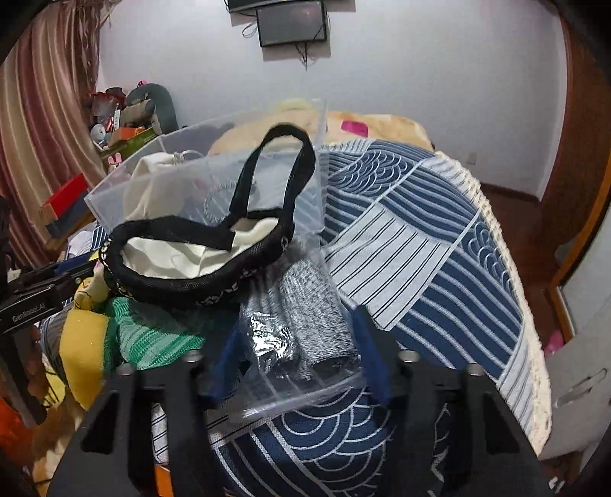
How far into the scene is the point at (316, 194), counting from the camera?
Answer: around 153 mm
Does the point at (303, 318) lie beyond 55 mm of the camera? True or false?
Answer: true
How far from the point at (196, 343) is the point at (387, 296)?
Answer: around 106 mm
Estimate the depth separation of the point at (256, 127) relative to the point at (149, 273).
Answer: around 177 mm
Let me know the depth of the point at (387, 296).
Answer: around 131 mm
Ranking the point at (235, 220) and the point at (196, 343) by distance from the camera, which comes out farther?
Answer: the point at (235, 220)
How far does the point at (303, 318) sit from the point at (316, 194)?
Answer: around 86 mm
